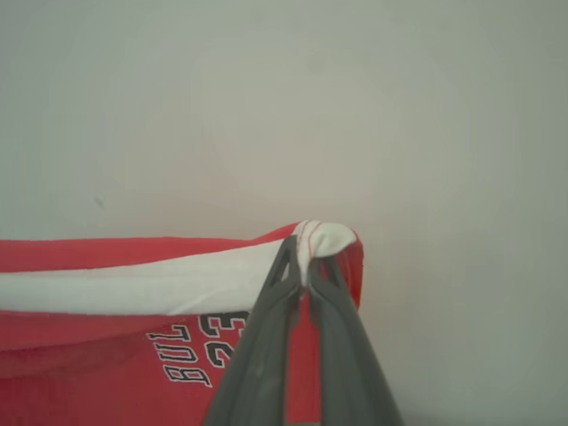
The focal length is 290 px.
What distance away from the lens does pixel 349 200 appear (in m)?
0.236

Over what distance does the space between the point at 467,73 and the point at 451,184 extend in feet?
0.239

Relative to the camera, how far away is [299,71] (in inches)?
8.46

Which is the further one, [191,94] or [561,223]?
[191,94]

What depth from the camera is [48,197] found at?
35.7cm

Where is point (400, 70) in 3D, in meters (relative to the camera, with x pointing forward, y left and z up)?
(0.192, -0.077, 0.095)

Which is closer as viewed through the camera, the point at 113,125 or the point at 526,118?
the point at 526,118

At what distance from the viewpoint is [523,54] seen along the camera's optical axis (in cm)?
16.7

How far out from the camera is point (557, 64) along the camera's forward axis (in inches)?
6.45

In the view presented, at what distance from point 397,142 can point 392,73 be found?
0.148 feet

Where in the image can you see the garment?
(83, 354)

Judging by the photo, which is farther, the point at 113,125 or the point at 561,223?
the point at 113,125

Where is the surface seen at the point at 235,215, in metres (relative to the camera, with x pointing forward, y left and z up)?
(0.278, 0.044, -0.003)

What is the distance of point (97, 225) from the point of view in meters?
0.345

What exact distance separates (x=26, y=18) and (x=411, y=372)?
52.2 cm

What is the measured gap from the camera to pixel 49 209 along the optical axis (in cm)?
36.4

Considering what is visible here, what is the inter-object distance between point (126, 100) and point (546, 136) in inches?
12.88

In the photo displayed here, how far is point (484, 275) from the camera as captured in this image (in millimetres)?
221
